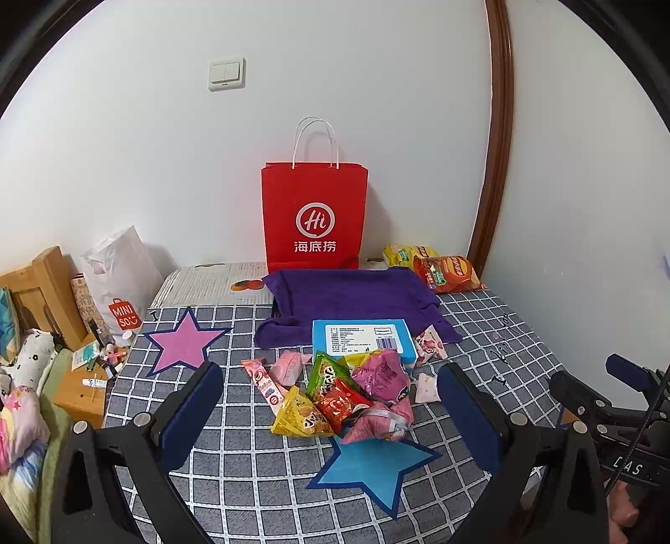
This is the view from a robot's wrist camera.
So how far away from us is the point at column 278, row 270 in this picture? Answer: approx. 23.1 inches
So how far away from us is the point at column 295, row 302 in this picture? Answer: approx. 21.5 inches
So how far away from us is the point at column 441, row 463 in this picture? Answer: approx. 10.3 inches
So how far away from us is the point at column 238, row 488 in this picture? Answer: approx. 8.8 inches
